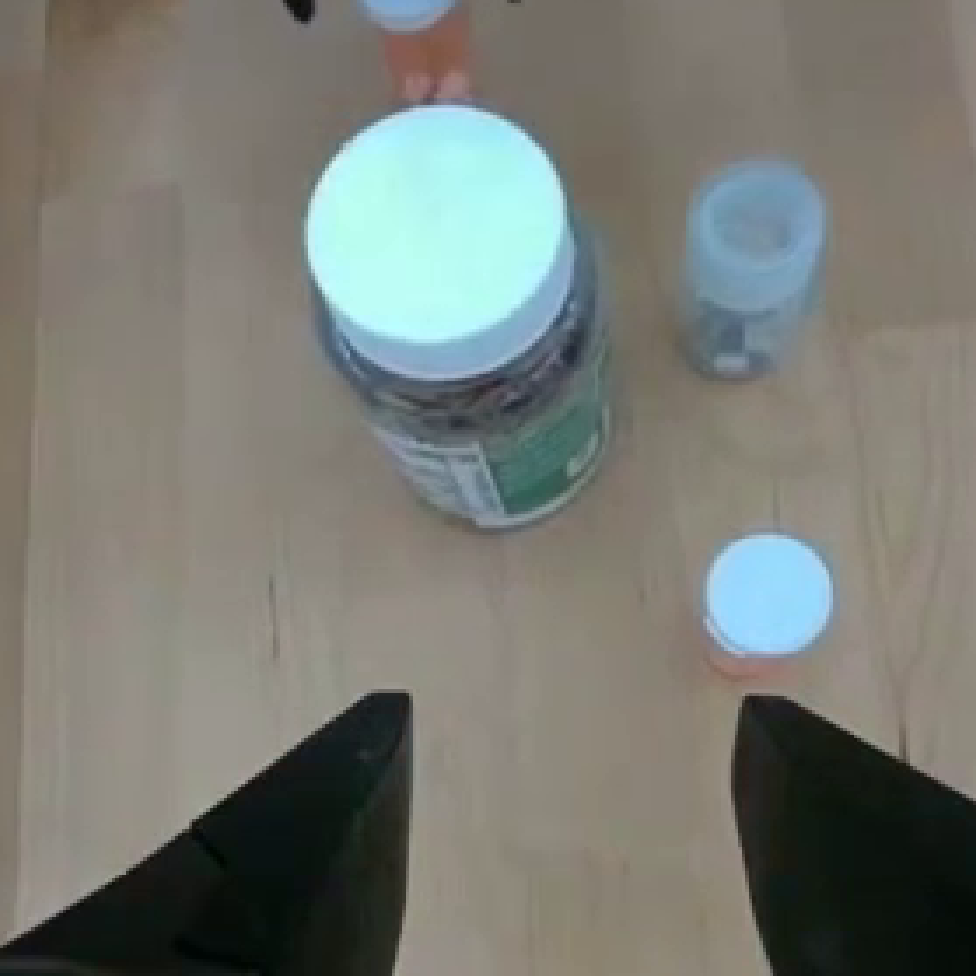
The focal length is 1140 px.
To swap the white cap at column 442, row 253 and the small white bottle at column 760, row 208, which way should someone at the camera slide the small white bottle at column 760, row 208, left or right? -> Left
If a caption for this image read 'the small white bottle at column 760, row 208 is on the right, the white cap at column 442, row 253 is on the left', would the caption contain an error? -> No
